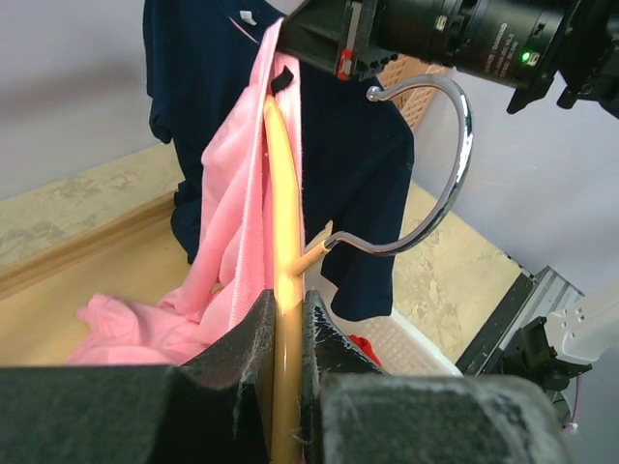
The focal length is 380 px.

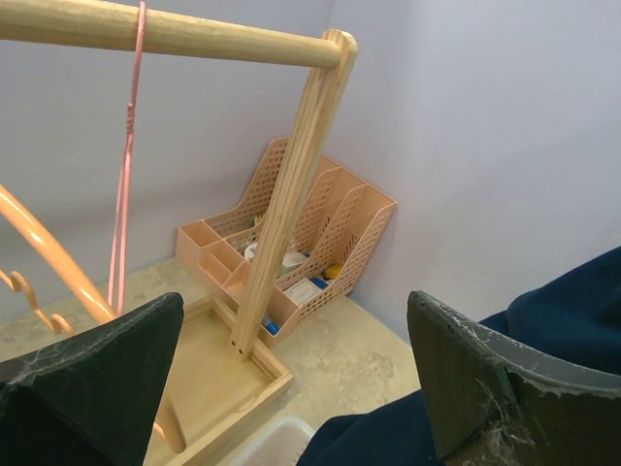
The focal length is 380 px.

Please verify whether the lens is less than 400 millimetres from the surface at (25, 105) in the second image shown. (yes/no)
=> No
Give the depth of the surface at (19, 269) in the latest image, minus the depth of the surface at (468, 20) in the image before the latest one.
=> 394 millimetres
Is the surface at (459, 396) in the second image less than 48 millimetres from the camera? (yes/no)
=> No
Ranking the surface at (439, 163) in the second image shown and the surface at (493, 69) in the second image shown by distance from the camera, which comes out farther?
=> The surface at (439, 163) in the second image shown
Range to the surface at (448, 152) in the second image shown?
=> 751 millimetres
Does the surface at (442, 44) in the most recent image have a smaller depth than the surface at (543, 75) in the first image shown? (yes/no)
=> No
